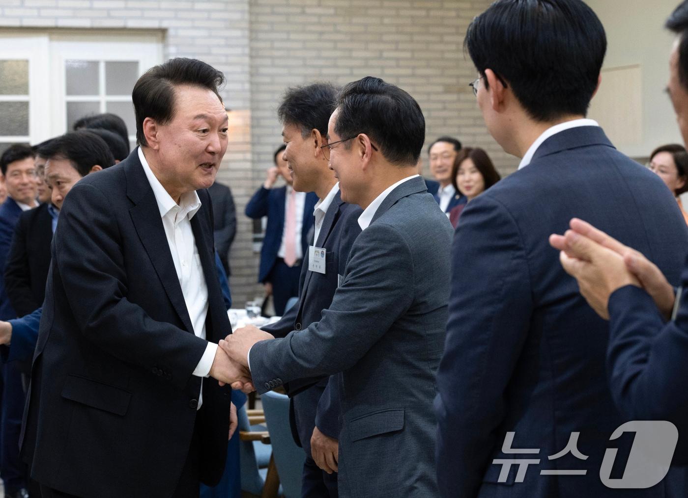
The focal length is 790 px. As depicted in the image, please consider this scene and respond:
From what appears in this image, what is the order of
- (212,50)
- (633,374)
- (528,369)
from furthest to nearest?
1. (212,50)
2. (528,369)
3. (633,374)

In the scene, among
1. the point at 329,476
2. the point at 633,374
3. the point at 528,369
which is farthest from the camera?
the point at 329,476

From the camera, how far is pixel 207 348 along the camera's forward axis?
2076 millimetres

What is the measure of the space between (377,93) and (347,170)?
218 millimetres

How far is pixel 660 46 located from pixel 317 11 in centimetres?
374

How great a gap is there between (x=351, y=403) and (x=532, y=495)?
72cm

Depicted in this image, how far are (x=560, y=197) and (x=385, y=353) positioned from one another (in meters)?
0.77

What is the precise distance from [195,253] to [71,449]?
63cm

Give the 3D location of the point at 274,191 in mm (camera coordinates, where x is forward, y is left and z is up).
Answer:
(7824, 684, 575)

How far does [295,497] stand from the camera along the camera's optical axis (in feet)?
10.1

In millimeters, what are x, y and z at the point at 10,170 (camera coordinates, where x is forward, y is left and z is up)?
(5160, 2183, 511)

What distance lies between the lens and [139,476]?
2.03 m

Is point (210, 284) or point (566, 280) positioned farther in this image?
point (210, 284)

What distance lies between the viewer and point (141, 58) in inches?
332

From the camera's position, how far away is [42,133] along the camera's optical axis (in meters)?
8.23

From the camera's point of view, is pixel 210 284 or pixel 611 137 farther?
pixel 611 137

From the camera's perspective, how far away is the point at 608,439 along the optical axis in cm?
129

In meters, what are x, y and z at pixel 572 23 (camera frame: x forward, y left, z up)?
(1.33, -0.38, 0.38)

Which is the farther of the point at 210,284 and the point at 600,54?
the point at 210,284

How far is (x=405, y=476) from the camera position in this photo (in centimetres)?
188

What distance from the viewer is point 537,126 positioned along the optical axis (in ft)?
4.52

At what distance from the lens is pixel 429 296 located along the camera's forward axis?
189 centimetres

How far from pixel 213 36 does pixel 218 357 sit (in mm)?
6886
